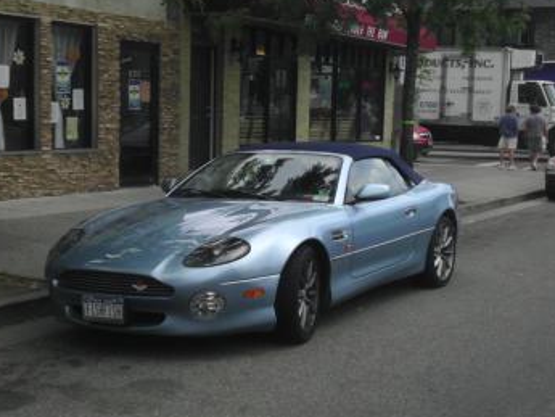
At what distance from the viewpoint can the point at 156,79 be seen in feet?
50.4

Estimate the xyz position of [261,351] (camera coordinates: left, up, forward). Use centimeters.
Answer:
(11, -96, 635)

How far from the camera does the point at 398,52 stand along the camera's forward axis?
923 inches

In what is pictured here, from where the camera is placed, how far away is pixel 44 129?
13405mm

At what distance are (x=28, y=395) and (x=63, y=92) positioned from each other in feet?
29.5

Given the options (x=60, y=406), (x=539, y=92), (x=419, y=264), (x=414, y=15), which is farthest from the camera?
(x=539, y=92)

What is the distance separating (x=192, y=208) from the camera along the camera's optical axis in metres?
7.04

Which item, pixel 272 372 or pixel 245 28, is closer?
pixel 272 372

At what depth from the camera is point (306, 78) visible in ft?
63.5

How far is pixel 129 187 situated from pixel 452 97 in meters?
20.1

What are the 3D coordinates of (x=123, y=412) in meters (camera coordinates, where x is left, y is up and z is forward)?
(0.83, -1.09, 5.07)

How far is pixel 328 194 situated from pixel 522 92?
25664 mm

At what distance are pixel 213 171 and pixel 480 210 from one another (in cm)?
907

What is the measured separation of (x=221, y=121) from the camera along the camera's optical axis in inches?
669

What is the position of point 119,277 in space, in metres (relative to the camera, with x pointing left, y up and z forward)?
(1.01, -0.44, 6.05)

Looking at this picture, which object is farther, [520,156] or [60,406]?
[520,156]

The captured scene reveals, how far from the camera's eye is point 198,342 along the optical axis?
21.6 ft

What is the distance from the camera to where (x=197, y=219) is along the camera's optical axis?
6.67 metres

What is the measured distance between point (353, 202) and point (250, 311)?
1616mm

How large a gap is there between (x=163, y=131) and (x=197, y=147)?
4.34 feet

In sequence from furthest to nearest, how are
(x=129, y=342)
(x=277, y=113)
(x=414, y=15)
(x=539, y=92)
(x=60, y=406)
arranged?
(x=539, y=92) → (x=277, y=113) → (x=414, y=15) → (x=129, y=342) → (x=60, y=406)

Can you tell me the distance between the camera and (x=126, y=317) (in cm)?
605

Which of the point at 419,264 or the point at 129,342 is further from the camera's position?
the point at 419,264
